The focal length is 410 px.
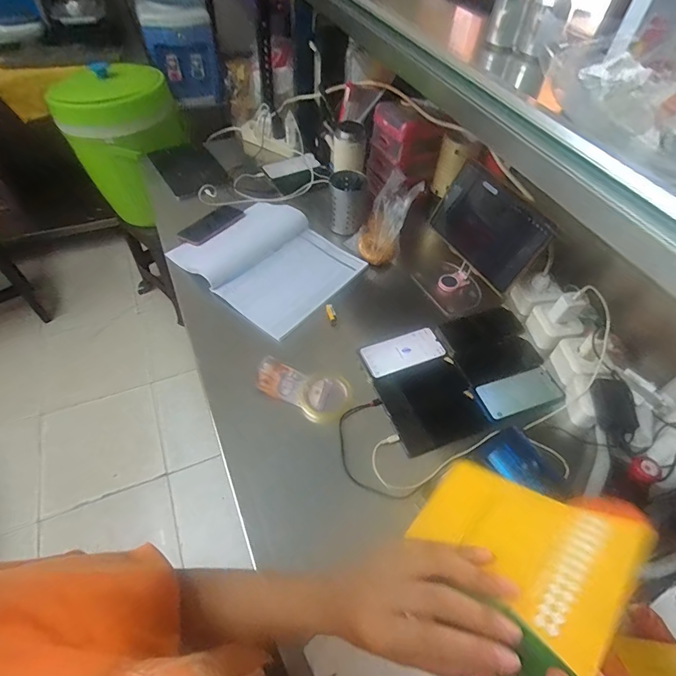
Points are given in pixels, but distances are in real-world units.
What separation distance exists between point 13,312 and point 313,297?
127.8 centimetres

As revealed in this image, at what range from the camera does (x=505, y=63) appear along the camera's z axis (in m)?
0.758

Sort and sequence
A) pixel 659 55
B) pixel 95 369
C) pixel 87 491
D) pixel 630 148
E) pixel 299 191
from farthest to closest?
pixel 95 369, pixel 87 491, pixel 299 191, pixel 659 55, pixel 630 148

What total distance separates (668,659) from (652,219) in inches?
19.34

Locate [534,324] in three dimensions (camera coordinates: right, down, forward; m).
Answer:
(0.402, -0.027, 0.833)

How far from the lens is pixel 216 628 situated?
307mm

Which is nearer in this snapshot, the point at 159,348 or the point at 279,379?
the point at 279,379

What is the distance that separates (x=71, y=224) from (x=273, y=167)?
1.036 meters

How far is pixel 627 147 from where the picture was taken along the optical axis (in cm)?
48.1

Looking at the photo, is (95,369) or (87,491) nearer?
(87,491)

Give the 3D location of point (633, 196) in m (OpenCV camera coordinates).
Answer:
(0.331, -0.158, 0.456)

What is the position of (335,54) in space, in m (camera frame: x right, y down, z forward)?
(-0.007, -0.692, 0.994)

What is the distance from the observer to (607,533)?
0.271 m

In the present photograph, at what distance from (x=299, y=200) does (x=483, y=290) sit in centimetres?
57.8

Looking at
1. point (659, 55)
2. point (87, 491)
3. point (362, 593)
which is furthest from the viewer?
point (87, 491)

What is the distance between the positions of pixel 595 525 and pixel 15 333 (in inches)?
72.87

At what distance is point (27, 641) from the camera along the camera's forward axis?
0.678 feet

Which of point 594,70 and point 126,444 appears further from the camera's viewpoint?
point 126,444

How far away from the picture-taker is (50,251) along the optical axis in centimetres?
163.4

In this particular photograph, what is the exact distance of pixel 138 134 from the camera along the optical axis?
48.31 inches

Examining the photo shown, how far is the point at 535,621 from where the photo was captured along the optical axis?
0.795 feet

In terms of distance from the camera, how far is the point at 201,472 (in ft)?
4.288

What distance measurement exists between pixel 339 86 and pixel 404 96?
7.23 inches
